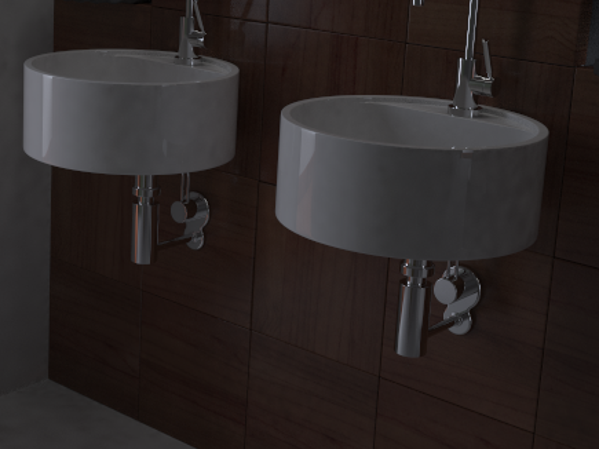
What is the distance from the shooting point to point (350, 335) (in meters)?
2.38

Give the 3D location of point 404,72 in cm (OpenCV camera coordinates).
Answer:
(19, -27, 220)

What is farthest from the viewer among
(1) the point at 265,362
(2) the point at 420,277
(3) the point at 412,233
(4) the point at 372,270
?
(1) the point at 265,362

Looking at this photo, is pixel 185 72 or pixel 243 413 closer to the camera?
pixel 185 72

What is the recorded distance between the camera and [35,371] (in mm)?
2951

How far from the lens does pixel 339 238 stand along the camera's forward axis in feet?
6.01

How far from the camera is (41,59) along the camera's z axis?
236 cm

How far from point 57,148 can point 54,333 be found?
2.87ft

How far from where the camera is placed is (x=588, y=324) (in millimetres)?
2077

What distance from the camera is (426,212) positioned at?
1.79 m

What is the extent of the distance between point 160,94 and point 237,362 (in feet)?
2.27

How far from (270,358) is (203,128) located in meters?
0.55

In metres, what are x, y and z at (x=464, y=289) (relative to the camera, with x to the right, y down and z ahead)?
(0.28, 0.11, 2.17)

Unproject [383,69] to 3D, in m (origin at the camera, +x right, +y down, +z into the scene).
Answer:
(0.15, -0.28, 2.22)

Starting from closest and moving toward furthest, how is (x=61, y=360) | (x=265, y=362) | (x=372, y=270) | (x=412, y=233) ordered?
(x=412, y=233), (x=372, y=270), (x=265, y=362), (x=61, y=360)

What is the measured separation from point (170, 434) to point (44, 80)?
947 mm

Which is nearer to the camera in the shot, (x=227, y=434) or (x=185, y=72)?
(x=185, y=72)

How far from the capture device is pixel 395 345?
2097 millimetres

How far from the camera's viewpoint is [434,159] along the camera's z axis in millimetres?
1765

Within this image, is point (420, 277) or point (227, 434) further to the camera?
point (227, 434)

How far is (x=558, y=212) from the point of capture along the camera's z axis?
81.5 inches

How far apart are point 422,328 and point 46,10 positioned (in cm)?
120

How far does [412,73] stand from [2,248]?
3.65 feet
